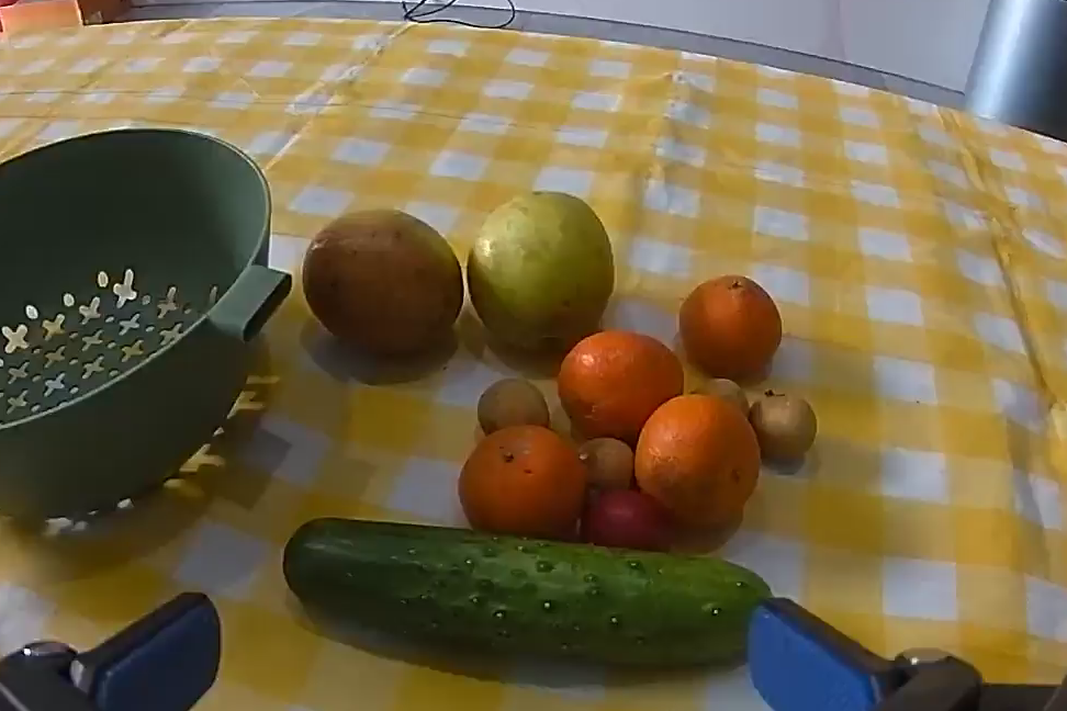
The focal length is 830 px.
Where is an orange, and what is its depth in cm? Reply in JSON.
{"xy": [697, 458], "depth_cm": 27.0}
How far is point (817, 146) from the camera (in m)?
0.49
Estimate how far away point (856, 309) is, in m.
0.38
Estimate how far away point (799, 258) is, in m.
0.41
